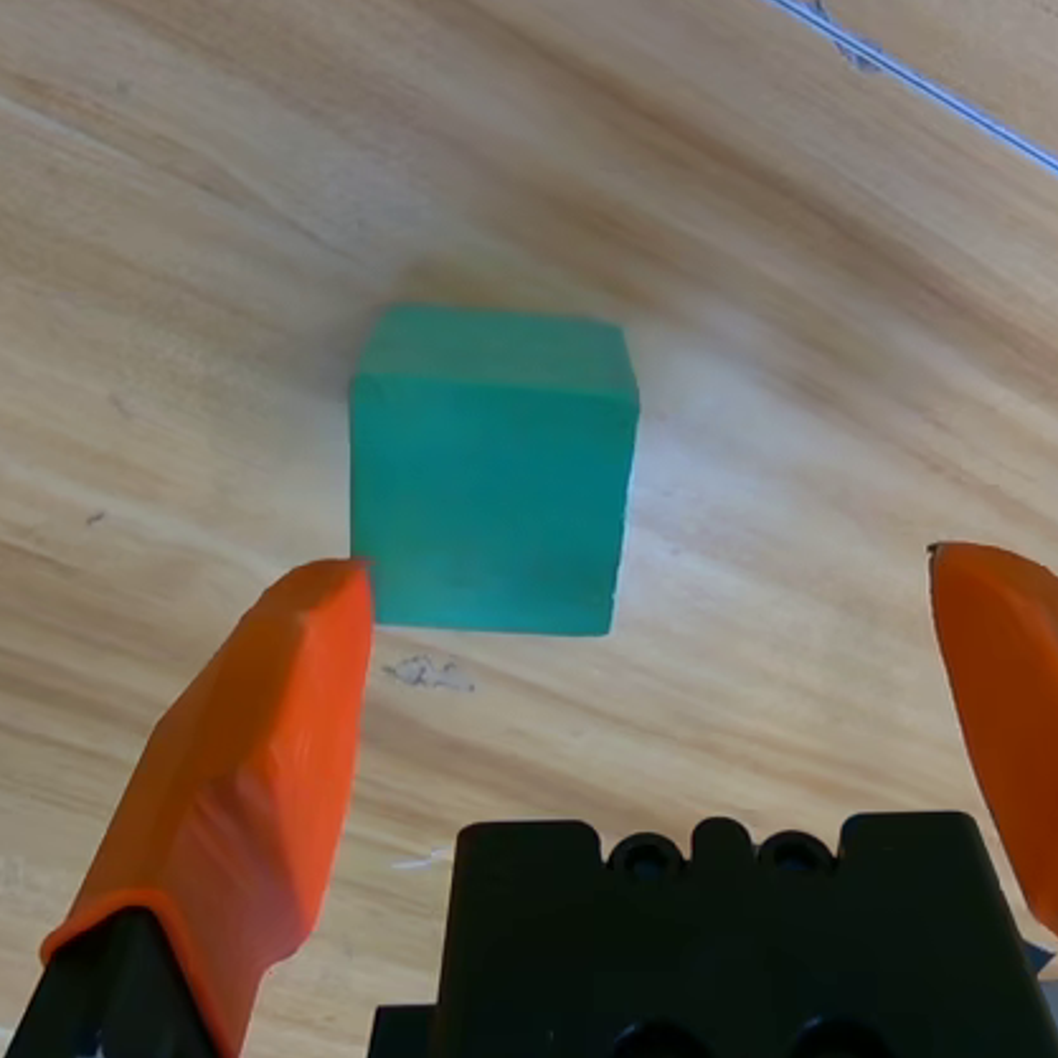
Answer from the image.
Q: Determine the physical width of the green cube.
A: 4.1 centimetres
